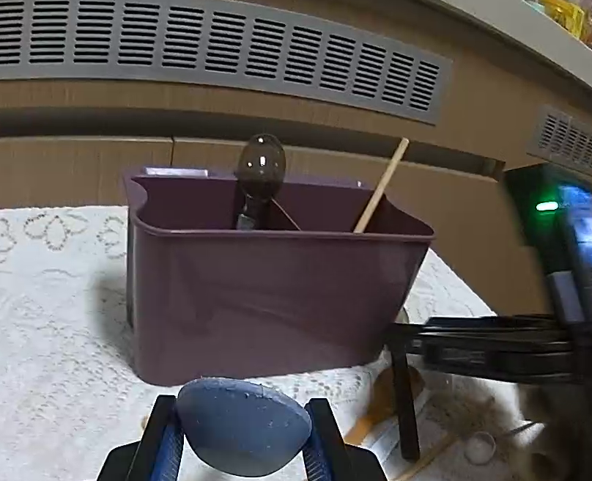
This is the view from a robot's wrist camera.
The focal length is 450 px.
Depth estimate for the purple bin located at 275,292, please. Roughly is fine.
The range from the camera to the purple bin located at 275,292 is 25 cm.
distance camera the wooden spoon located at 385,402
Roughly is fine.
Relative to the camera, the wooden spoon located at 385,402 sits at a depth of 29 cm.
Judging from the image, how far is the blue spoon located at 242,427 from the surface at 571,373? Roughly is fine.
Measured point to point, the blue spoon located at 242,427 and the surface at 571,373 are 14 cm apart.
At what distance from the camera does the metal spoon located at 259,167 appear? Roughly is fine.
The metal spoon located at 259,167 lies at roughly 29 cm from the camera.
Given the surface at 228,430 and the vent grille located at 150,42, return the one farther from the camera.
Of the surface at 228,430 and the vent grille located at 150,42, the more distant from the viewpoint is the vent grille located at 150,42.
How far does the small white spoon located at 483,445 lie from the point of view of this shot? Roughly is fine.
Measured from the camera, the small white spoon located at 483,445 is 26 cm away.
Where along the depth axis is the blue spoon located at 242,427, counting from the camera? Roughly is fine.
From the look of it, the blue spoon located at 242,427 is 10 cm from the camera.
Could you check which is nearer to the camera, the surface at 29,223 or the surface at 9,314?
In the comparison between the surface at 29,223 and the surface at 9,314, the closer to the camera is the surface at 9,314.
